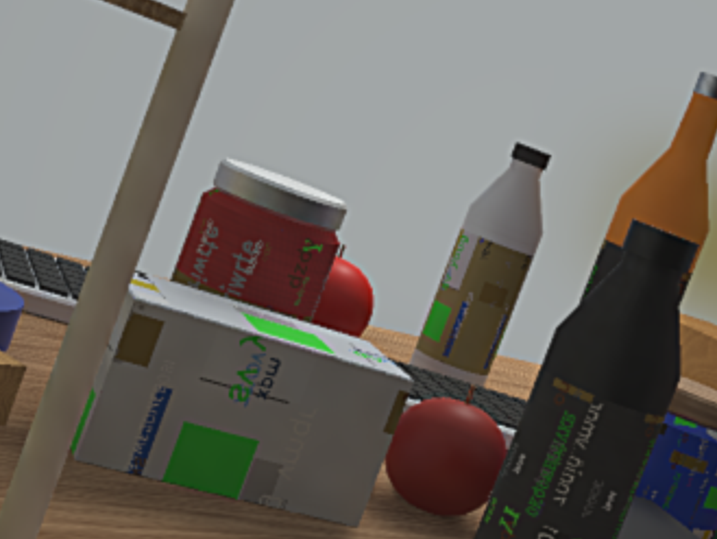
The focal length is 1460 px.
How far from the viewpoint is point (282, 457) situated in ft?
2.139

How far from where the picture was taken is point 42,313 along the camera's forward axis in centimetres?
86.7

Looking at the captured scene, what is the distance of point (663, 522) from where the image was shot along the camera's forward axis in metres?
0.715

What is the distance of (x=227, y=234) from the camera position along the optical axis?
28.34 inches

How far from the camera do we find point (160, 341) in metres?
0.625

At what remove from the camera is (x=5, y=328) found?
74.9 centimetres

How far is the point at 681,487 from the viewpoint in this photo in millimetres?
772
